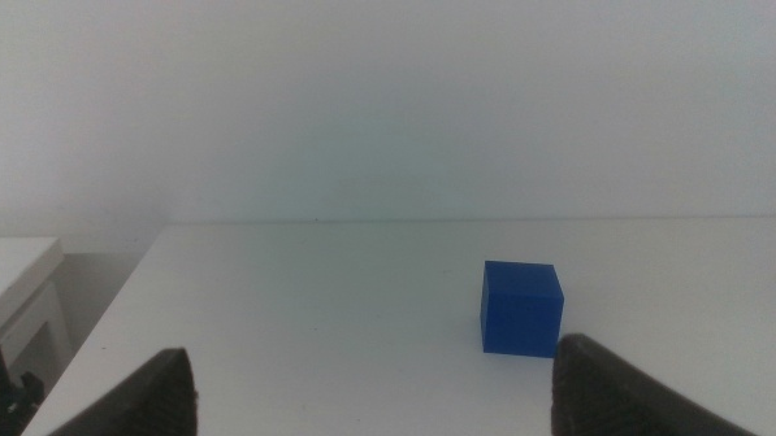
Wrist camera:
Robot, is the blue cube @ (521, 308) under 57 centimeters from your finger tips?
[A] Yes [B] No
A
